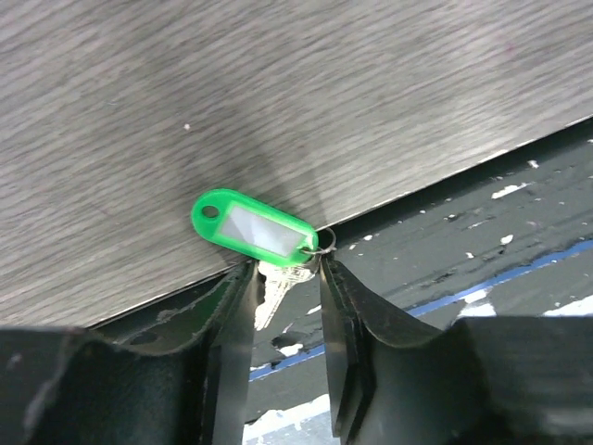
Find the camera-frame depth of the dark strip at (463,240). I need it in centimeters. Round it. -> About 14cm.
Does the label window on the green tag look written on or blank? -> The label window looks blank.
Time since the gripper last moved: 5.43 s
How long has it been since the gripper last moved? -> 5.43 s
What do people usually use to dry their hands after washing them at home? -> A towel
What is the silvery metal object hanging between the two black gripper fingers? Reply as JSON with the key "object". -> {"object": "key"}
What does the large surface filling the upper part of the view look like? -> It is a flat grey surface with a wood-grain pattern.
